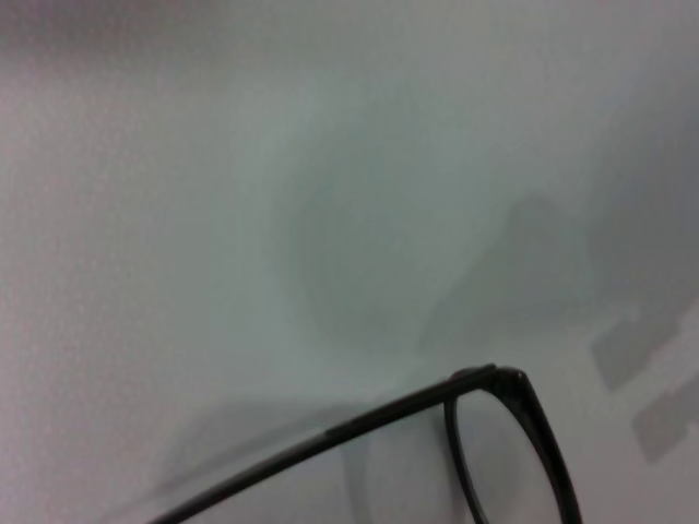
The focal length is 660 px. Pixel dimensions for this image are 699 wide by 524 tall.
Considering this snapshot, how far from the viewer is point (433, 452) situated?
18.9 centimetres

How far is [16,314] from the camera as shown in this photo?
0.152m

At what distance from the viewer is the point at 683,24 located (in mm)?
215

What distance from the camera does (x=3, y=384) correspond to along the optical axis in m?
0.151

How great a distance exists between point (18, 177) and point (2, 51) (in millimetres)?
28

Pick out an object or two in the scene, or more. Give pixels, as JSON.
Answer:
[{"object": "glasses", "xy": [513, 394]}]

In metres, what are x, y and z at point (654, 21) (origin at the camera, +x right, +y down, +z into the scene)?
(0.094, -0.076, 0.210)

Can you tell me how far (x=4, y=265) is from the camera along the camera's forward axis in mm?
151

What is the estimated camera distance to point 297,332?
0.573ft

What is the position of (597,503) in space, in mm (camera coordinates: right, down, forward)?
(75, 75, 208)

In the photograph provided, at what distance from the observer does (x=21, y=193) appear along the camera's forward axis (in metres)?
0.152

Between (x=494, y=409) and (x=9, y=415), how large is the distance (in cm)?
12.7

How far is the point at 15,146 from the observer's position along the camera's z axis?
151 mm
